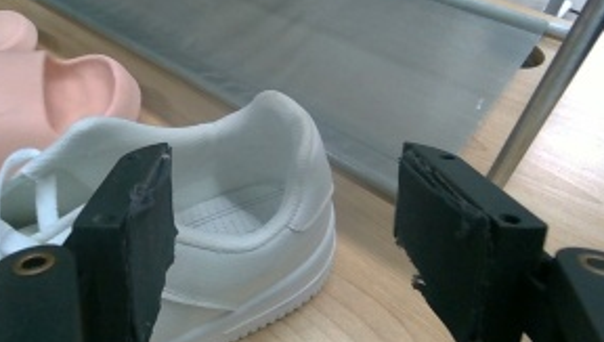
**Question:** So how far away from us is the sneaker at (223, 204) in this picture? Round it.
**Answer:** 25 cm.

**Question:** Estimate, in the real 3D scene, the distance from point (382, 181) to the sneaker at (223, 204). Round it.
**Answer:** 11 cm.

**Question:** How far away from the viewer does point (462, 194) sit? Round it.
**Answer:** 8 cm.

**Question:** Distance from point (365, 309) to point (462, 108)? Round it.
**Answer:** 18 cm.

